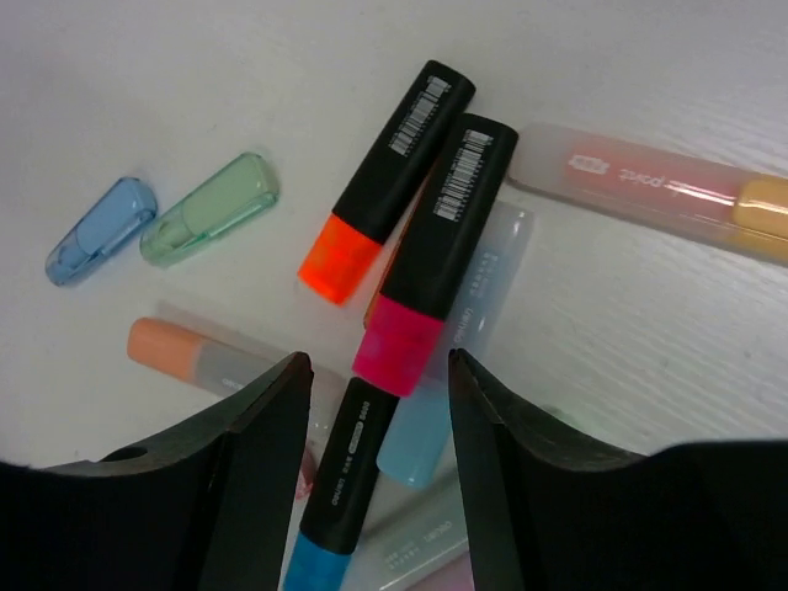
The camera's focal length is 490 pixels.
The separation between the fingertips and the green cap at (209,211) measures 13 cm.
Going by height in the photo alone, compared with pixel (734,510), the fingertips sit higher.
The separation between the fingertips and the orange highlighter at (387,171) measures 8 cm.
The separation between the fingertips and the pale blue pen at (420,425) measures 5 cm.
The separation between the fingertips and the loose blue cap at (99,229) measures 19 cm.
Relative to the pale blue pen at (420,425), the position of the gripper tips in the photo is higher.
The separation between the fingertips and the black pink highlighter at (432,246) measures 5 cm.
